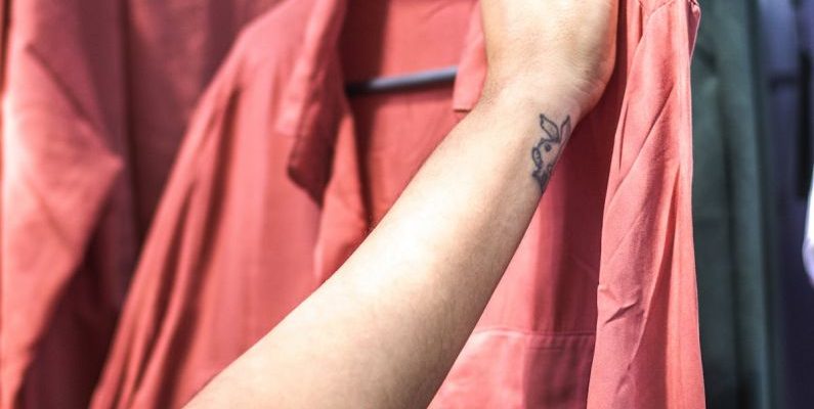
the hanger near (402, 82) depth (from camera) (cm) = 73.2
